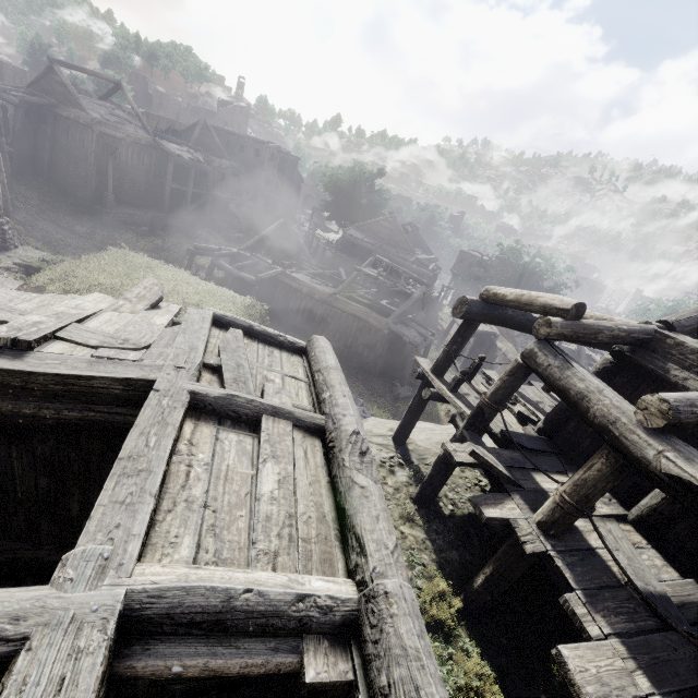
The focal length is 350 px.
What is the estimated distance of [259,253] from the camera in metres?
27.8

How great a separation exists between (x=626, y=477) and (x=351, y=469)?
19.0 feet

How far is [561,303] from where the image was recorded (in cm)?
619

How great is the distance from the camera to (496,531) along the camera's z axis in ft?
27.6

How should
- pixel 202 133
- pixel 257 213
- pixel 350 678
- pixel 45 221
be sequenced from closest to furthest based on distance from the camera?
pixel 350 678, pixel 45 221, pixel 202 133, pixel 257 213

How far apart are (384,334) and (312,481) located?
19.4m

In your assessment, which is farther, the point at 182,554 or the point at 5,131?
the point at 5,131

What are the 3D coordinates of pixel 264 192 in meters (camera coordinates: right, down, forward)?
(-10.60, -19.62, 43.75)

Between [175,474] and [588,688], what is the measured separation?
477 cm

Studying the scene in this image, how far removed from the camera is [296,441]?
4.24 meters

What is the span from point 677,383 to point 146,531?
784cm

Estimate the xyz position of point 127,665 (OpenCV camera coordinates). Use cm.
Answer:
(-133, 190, 209)

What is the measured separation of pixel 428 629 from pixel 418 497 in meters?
2.67

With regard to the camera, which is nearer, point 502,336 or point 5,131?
point 502,336

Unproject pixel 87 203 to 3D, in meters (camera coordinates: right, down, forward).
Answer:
(-20.68, -11.52, 27.62)

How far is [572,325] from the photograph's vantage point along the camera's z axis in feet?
19.9

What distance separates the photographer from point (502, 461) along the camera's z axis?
21.5 ft

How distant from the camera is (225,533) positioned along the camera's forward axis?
2977 millimetres

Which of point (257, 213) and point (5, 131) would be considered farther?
point (257, 213)

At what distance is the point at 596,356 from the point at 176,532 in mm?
34814

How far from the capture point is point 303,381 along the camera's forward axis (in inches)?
226

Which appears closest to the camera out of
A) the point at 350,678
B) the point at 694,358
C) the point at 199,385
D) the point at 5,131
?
the point at 350,678

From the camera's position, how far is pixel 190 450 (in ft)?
11.5
